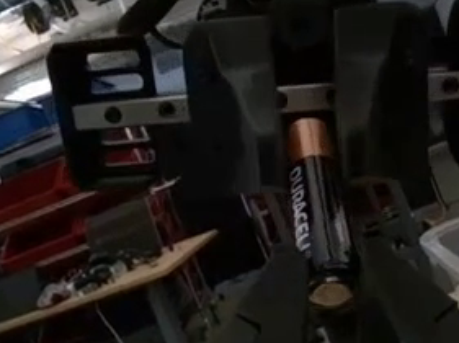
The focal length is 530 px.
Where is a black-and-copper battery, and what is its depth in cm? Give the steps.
Pixel: (317, 204)
Endpoints: (293, 218), (343, 208)
Size in the image = √((343 − 293)² + (218 − 208)²) = 51 px
Physical size ≈ 1.2 cm
Depth = focal length × physical size / size in the image = 530 × 1.2 / 51 = 12.5 cm
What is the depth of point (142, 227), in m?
2.983
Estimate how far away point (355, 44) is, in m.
0.166
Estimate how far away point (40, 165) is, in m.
3.420
